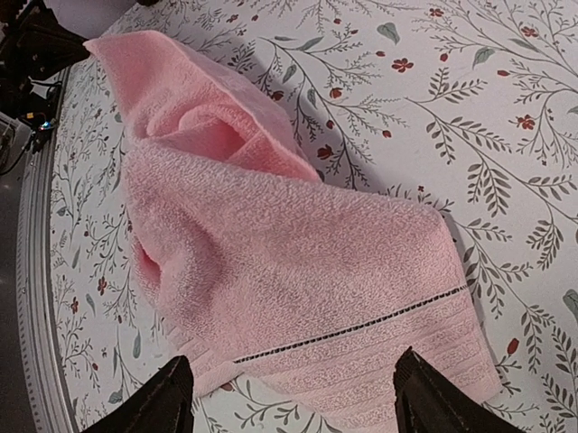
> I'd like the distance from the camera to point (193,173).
I'd say 6.3 inches.
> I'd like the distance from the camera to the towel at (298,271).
I'd say 7.3 inches.
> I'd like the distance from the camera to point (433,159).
I'd say 7.4 inches.
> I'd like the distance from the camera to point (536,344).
I'd say 5.1 inches.
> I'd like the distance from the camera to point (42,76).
I'd say 9.3 inches.
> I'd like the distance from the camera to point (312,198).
I'd say 6.1 inches.
